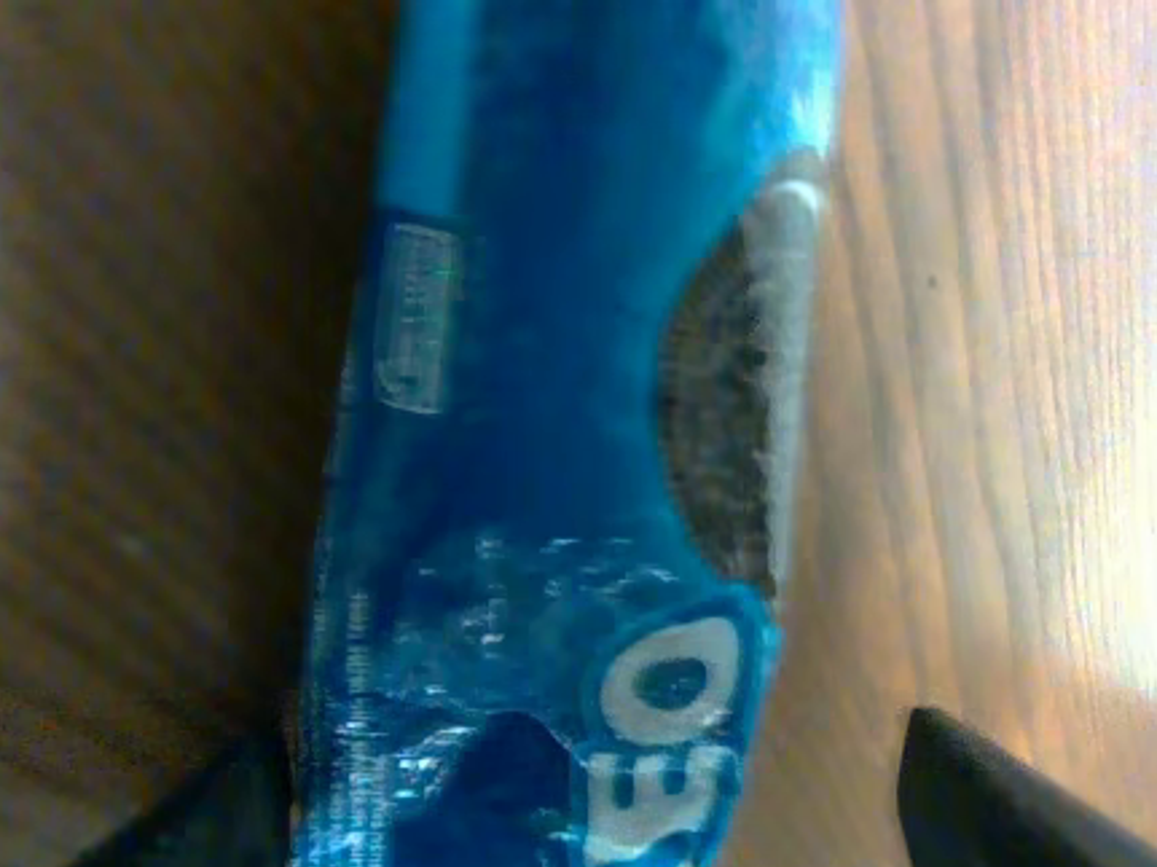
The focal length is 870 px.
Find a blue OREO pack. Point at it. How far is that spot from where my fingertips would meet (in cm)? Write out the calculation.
Where the fingertips would meet: at (562, 799), depth ≈ 9.5 cm
Blue OREO pack: at (557, 524), depth ≈ 7.7 cm
Ahead = object depth − fingertip depth = 7.7 − 9.5 = -1.8 cm
Right of the fingertips ≈ 0.0 cm
Down from the fingertips ≈ -3.1 cm
Distance = √(ahead² + right² + down²) = √((-1.8)² + 0.0² + (-3.1)²) = 3.6 cm
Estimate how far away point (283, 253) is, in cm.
8.3
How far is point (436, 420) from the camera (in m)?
0.073
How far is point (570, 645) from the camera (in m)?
0.081
